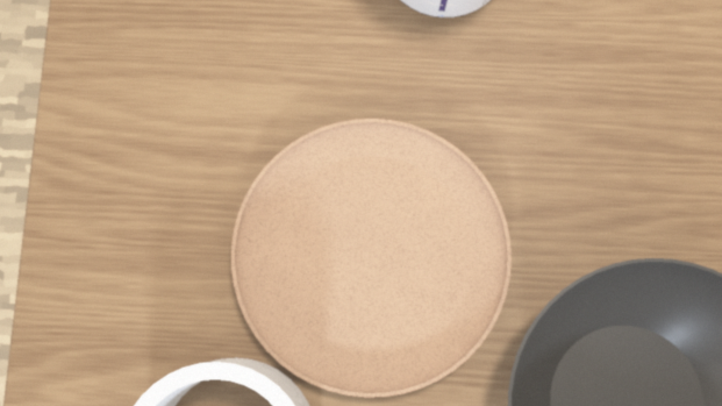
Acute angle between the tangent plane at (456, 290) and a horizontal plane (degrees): 0
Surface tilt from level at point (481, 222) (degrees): 24
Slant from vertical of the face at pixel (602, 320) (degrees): 45
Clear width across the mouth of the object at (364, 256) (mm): 146
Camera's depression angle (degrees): 79
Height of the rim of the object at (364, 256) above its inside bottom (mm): 11
